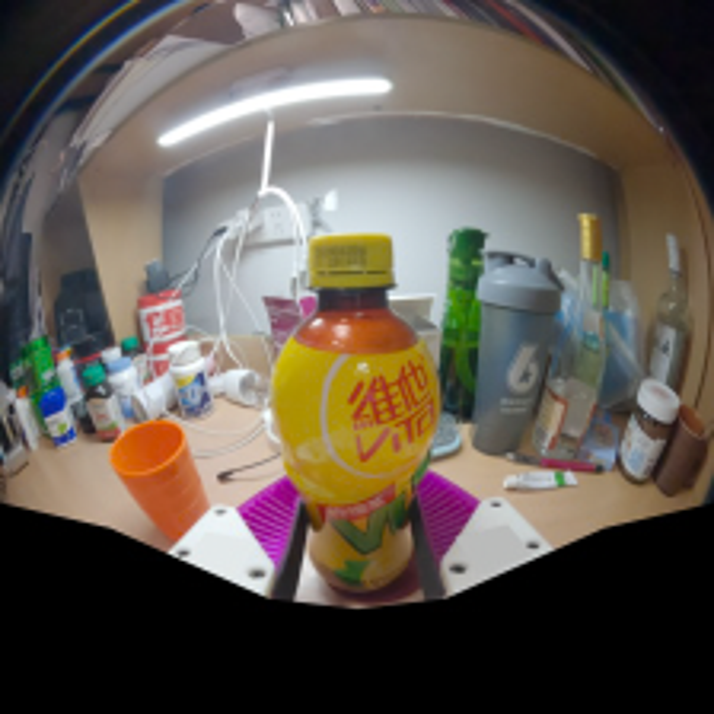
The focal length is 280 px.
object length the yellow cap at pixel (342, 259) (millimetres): 24
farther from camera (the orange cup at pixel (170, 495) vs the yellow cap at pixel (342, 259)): orange cup
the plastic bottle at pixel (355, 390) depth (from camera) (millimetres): 77
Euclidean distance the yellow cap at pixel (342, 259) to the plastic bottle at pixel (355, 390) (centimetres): 3.8
